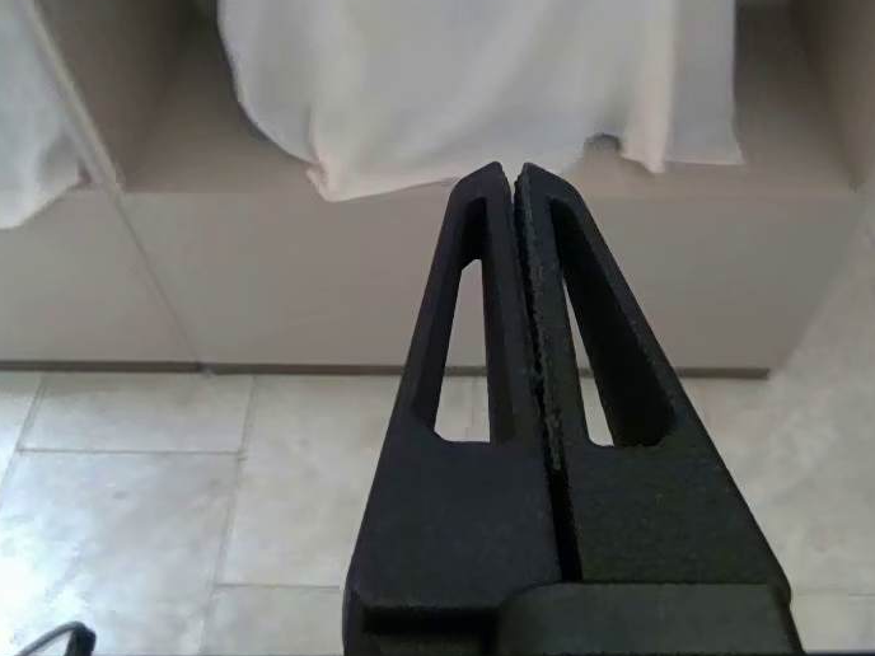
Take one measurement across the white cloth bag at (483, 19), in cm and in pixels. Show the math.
Actual span: about 53.7 cm
Edge pixels: (221, 28), (734, 11)
Span in the image = sqrt((734 - 221)^2 + (28 - 11)^2) = 513 px
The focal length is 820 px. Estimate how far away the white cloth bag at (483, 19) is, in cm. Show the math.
Depth = focal length * actual span / span in the image = 820 * 53.7 / 513 = 85.8 cm
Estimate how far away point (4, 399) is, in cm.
123.0
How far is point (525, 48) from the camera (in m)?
0.841
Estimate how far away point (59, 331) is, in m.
1.166
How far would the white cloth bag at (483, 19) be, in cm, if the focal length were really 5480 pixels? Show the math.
Depth = focal length * actual span / span in the image = 5480 * 53.7 / 513 = 573.6 cm
